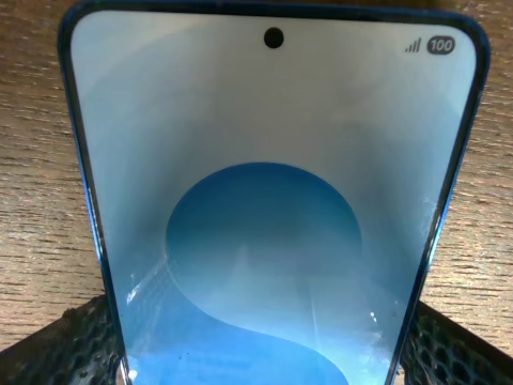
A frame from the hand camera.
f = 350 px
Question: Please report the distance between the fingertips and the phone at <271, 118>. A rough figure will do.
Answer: about 6 centimetres

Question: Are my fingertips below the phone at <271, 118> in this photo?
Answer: yes

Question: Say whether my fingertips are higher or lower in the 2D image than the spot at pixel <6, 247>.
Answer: lower

